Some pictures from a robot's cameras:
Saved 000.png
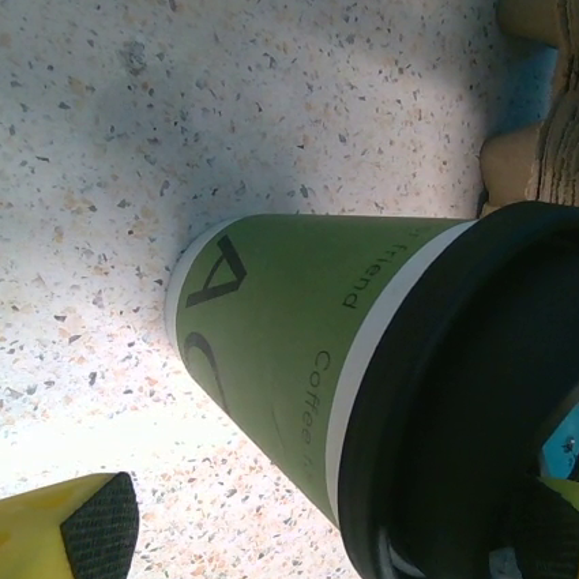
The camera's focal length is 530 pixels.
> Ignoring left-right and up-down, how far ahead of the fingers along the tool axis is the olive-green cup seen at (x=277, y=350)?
2.4 centimeters
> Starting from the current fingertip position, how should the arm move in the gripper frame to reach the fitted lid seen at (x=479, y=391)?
right by 2.3 centimeters, up by 2.6 centimeters and back by 0.2 centimeters
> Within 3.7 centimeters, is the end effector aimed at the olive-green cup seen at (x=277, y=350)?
yes
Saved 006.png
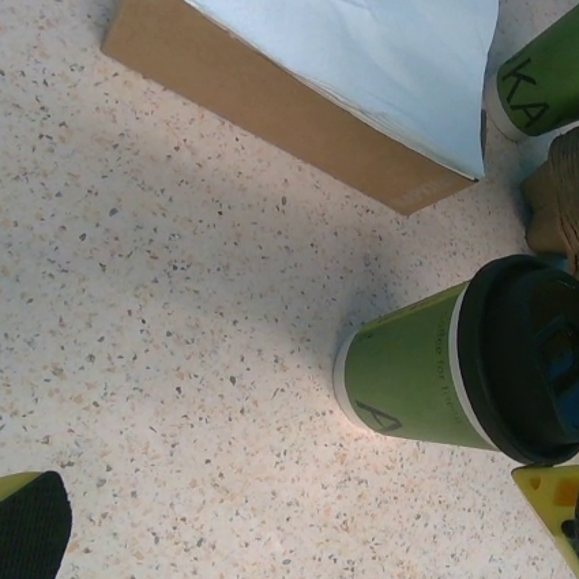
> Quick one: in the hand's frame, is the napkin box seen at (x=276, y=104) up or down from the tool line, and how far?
up by 4.3 centimeters
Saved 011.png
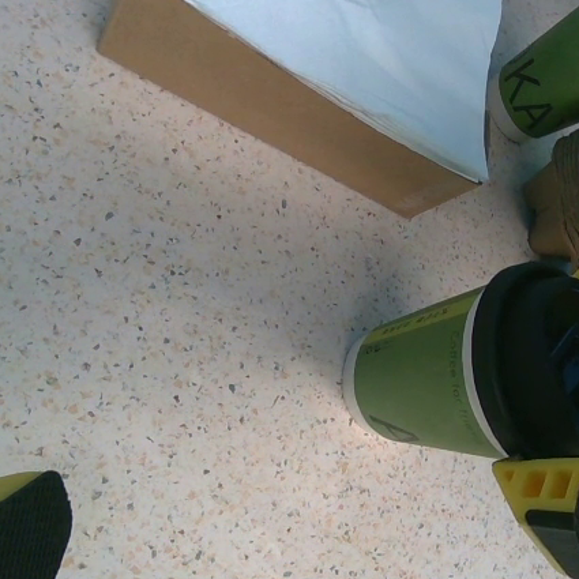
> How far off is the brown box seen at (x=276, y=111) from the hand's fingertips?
21.8 centimeters
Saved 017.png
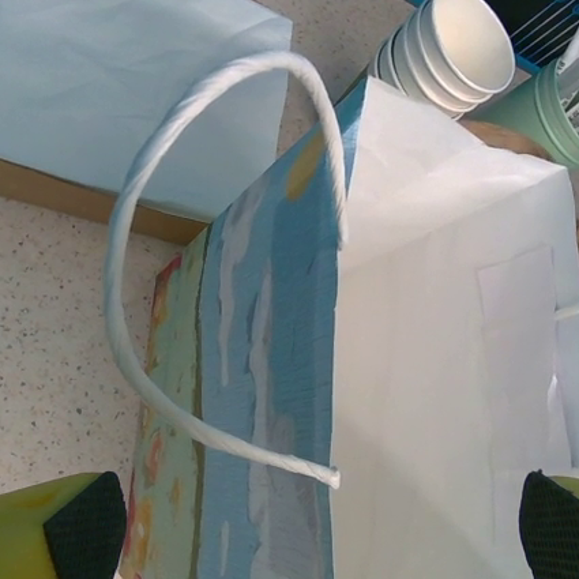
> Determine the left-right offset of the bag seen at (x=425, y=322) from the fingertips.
right by 5.7 centimeters
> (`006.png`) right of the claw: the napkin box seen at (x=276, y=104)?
no
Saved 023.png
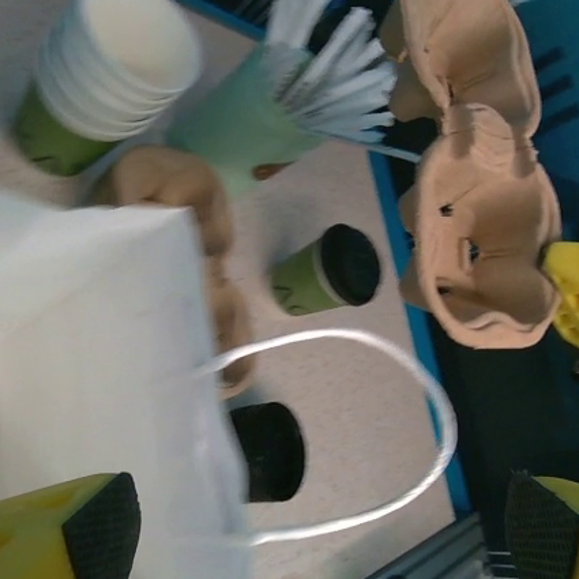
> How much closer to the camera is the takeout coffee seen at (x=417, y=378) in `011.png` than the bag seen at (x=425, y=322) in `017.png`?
6.6 centimeters
